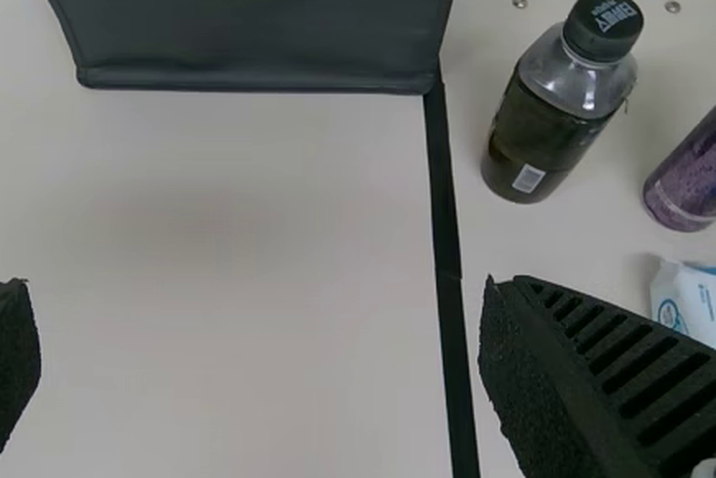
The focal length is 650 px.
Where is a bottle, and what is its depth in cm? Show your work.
Pixel: (576, 74)
Opposite edges: (519, 62), (603, 126)
Span in pixels = sqrt((603 - 519)^2 + (126 - 62)^2) = 106 px
Actual span ≈ 6.7 cm
Distance = focal length * actual span / span in pixels = 650 * 6.7 / 106 = 41.1 cm
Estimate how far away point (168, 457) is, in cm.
42.0
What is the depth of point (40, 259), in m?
0.478
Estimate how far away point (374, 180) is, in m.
0.514
